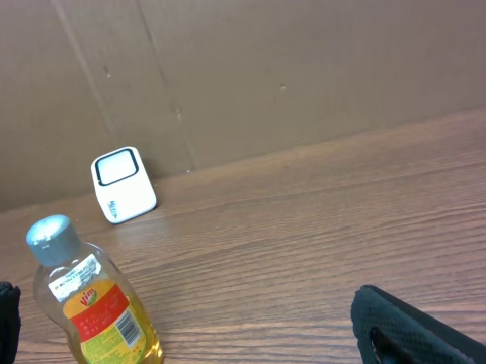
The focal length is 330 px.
Say whether the bottle is left of the gripper. Return a boolean.
True
If the gripper moves 0.2m in the direction it points, is it still short of the bottle, or not? Return a boolean.
False
